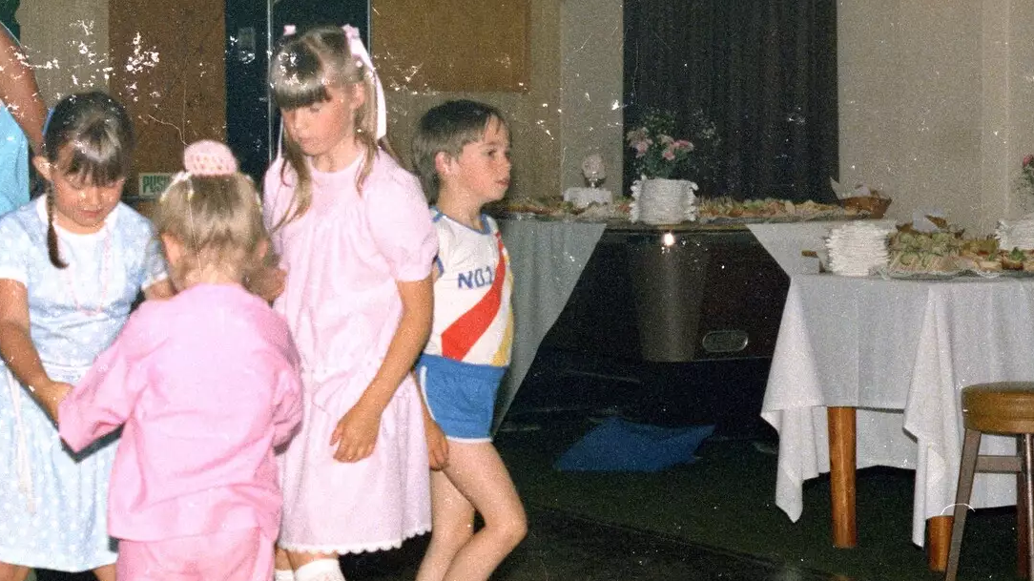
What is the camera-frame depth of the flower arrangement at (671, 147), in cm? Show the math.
Edge pixels: (625, 140), (719, 140)
Physical size parallel to the image plane: about 40.3 cm
Apparent size = 719 - 625 = 94 px
Focal length: about 1730 px
Distance from the camera = focal length * physical size / apparent size = 1730 * 40.3 / 94 = 741.7 cm
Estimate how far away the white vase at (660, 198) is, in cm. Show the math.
Edge pixels: (633, 196), (696, 196)
Physical size parallel to the image plane: about 22.4 cm
Apparent size = 696 - 633 = 63 px
Distance from the camera = focal length * physical size / apparent size = 1730 * 22.4 / 63 = 615.1 cm
